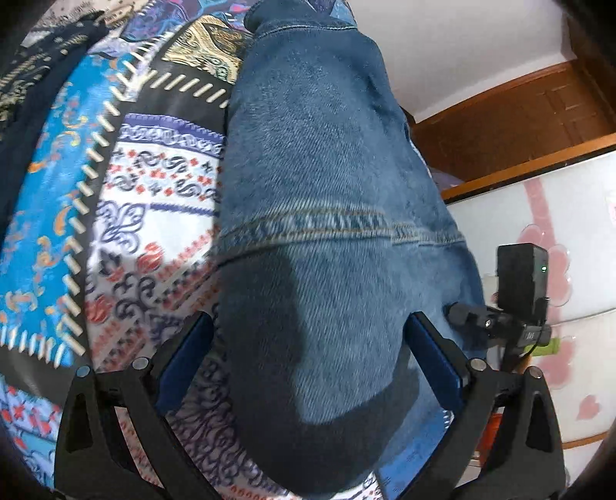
Find the real distance, not the image one, between the point at <442, 367> and the point at <427, 118>. -> 2283mm
camera to the point at <124, 288> distance pls -> 88mm
Which would the camera see as farther away: the point at <442, 356> or the point at <427, 118>? -> the point at <427, 118>
Quick one: the point at <496, 170> or the point at <442, 367>, which is farther out from the camera? -> the point at <496, 170>
Distance between the point at <124, 288> and the point at <122, 250> please -> 19mm
Let me know whether the point at <164, 332> is farther from the camera than 40mm. -> yep
Not the pixel distance, the real one: how far is the point at <496, 170> from the point at <164, 332>? -> 1873mm
please estimate depth for the point at <122, 250> -> 90mm
